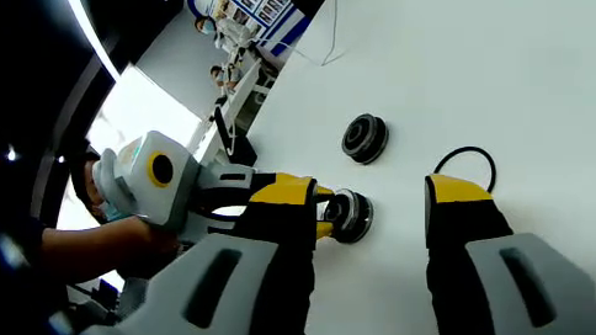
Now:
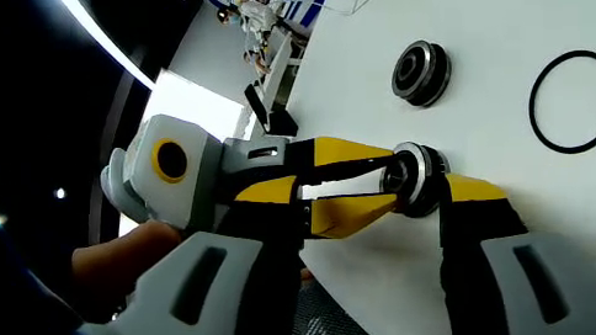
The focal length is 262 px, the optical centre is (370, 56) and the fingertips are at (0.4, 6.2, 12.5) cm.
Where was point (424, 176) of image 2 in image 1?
[352, 215]
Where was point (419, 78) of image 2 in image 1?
[361, 143]
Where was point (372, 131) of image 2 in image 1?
[321, 174]
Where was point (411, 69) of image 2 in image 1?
[357, 135]
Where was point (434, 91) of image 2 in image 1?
[371, 154]
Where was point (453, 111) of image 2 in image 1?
[383, 172]
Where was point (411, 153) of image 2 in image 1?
[346, 197]
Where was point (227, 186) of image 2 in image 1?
[199, 198]
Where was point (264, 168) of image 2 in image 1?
[234, 188]
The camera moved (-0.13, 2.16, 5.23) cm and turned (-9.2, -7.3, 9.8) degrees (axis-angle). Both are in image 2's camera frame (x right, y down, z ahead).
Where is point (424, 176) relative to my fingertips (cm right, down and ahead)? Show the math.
In image 1: (352, 215)
Lens distortion: too large to triangulate
Depth by eye ≈ 11.6 cm
Right of the camera ≈ 2.6 cm
Down from the camera ≈ 5.8 cm
Offset = (right, down, depth) - fingertips = (2.6, 5.8, 11.6) - (0.4, 6.2, 12.5) = (2.2, -0.4, -0.9) cm
Between the fingers? maybe
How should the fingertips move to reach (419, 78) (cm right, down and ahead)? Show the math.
In image 1: (361, 143)
Lens distortion: too large to triangulate
Depth by eye ≈ 15.7 cm
Right of the camera = (x - centre x) * depth / focal length = (419 - 370) * 15.7 / 262 = 2.9 cm
Down from the camera = (y - centre y) * depth / focal length = (78 - 56) * 15.7 / 262 = 1.3 cm
Offset = (right, down, depth) - fingertips = (2.9, 1.3, 15.7) - (0.4, 6.2, 12.5) = (2.5, -4.9, 3.2) cm
Between the fingers? no
